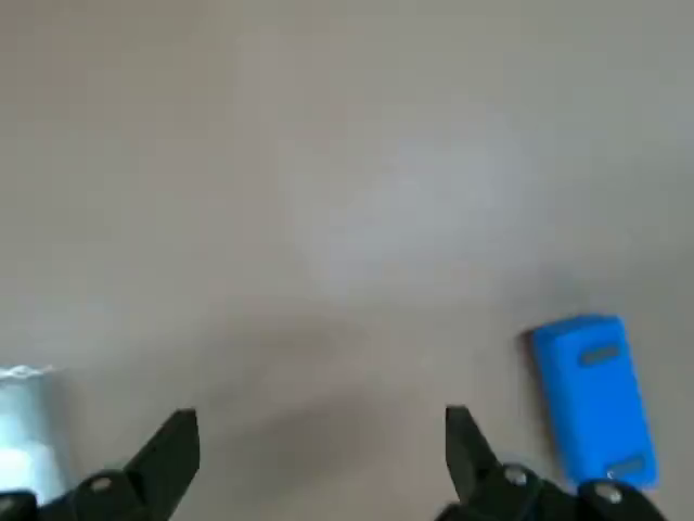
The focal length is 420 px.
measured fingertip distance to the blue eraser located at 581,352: 20.0 cm
